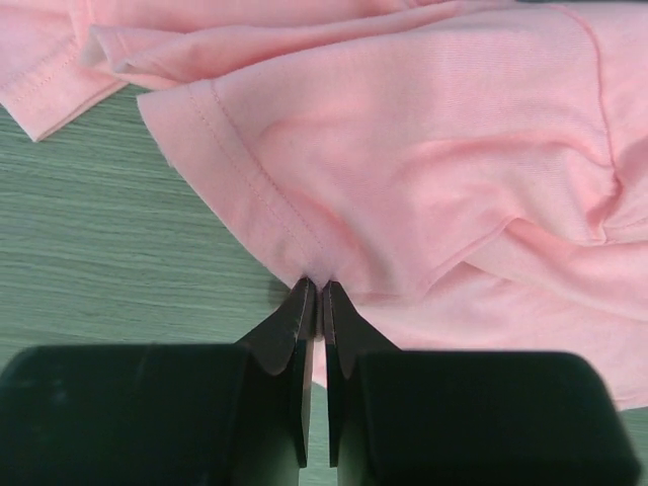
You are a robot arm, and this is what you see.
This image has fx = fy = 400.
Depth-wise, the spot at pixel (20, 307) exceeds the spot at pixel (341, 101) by 6 cm.
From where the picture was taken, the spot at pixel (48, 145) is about 18 cm away.
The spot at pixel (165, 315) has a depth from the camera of 21 cm.
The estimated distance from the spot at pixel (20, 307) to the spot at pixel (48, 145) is 9 cm.
